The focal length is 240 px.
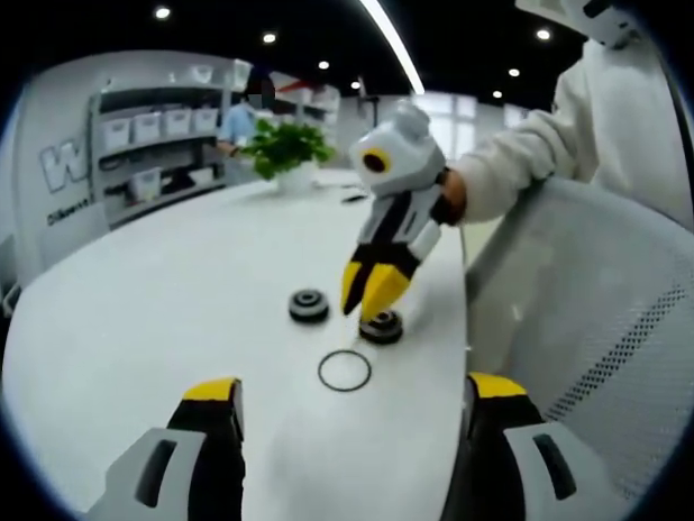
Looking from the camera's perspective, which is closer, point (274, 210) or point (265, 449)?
point (265, 449)

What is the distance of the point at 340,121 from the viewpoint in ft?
13.913

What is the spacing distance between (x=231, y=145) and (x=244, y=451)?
5.835ft

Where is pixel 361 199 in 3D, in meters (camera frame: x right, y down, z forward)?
(0.047, -0.205, 0.782)

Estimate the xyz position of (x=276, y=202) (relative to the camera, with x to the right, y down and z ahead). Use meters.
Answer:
(-0.233, -0.194, 0.757)

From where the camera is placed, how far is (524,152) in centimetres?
22.4

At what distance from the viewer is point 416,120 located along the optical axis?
0.173 m

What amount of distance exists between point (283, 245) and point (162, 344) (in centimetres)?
27.4

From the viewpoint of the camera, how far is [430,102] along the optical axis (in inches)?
149.31

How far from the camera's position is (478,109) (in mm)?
3464

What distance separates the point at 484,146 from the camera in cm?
25.2

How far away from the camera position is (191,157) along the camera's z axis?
2.169 metres

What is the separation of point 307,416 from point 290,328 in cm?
10.0

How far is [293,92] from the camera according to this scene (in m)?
3.050

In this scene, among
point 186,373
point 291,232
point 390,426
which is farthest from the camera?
point 291,232

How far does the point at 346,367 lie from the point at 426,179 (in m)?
0.176

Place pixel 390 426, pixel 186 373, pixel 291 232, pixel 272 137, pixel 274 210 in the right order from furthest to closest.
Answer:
pixel 272 137, pixel 274 210, pixel 291 232, pixel 186 373, pixel 390 426

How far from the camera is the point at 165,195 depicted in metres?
1.698

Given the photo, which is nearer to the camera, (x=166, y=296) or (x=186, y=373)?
(x=186, y=373)

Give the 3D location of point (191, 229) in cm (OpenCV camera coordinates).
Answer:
(-41.2, -8.5, 53.3)

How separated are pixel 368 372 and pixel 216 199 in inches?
40.26

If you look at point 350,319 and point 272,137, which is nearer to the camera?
point 350,319

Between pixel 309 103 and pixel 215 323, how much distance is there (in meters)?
4.147
